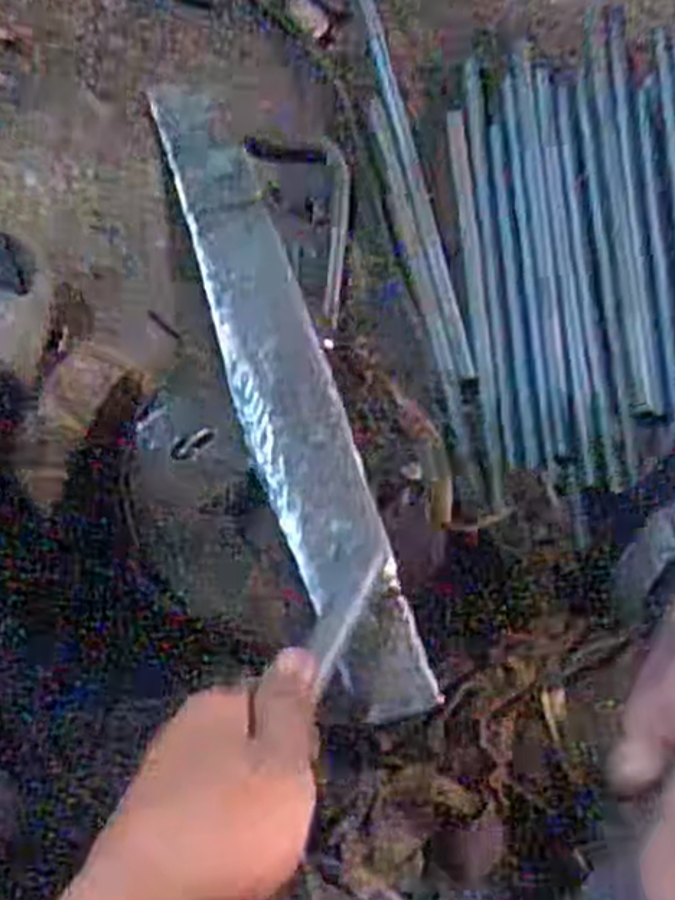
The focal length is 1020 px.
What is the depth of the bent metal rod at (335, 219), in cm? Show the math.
Edges: (248, 136), (334, 331)
Physical size ≈ 17.1 cm
Apparent size = √((334 - 248)² + (331 - 136)²) = 213 px
Distance = focal length × physical size / apparent size = 1020 × 17.1 / 213 = 81.9 cm
